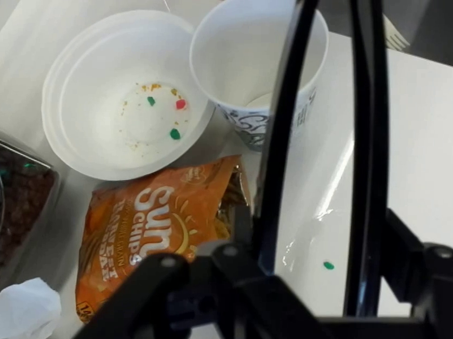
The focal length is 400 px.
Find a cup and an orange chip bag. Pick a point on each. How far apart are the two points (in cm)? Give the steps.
Cup: at (238, 38), depth: about 29.0 cm
Orange chip bag: at (161, 215), depth: about 27.1 cm
Offset across the image: about 13.9 cm
Depth offset = 29.0 - 27.1 = 1.9 cm
Straight-line distance = sqrt(offset across the image^2 + depth offset^2) = sqrt(13.9^2 + 1.9^2) = 14.0 cm
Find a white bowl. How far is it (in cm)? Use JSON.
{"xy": [106, 128], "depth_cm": 38.2}
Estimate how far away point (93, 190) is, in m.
0.36
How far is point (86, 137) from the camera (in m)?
0.36
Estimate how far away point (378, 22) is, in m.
0.14
